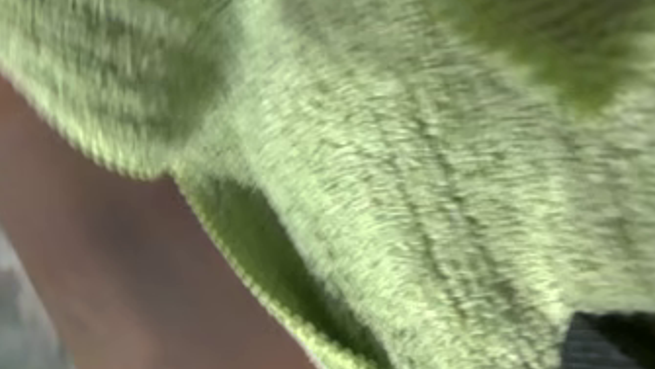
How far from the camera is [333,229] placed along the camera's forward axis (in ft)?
0.458

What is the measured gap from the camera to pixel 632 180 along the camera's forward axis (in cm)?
8.3

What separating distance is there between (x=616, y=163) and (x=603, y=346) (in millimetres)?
25

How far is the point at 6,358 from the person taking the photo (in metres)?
0.841

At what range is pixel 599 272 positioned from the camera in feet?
0.306

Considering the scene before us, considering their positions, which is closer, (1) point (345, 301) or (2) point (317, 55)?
(2) point (317, 55)

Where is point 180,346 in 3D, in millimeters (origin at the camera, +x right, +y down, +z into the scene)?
(-71, 77, 305)

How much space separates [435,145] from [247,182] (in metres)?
0.068

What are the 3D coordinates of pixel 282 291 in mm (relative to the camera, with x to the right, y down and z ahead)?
(-12, 27, 164)

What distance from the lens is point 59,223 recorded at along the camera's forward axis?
0.410 m

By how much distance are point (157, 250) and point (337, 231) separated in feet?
0.472

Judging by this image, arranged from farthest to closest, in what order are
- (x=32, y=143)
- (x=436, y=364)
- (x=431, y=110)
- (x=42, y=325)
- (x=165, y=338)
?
(x=42, y=325), (x=32, y=143), (x=165, y=338), (x=436, y=364), (x=431, y=110)

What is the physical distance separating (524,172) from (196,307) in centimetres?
18.7

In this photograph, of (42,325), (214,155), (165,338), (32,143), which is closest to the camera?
(214,155)

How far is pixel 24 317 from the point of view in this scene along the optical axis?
85.6 centimetres

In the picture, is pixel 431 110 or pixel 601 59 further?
pixel 431 110

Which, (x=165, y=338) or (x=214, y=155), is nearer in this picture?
(x=214, y=155)

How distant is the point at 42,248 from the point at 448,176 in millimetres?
504

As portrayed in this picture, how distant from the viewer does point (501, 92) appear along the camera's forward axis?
90 millimetres

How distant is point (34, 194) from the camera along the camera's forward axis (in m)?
0.436

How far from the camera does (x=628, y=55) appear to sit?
0.075 metres

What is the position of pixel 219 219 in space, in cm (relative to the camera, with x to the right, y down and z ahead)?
(-2.9, 0.9, 16.9)

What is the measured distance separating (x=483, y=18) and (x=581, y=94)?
0.016 meters
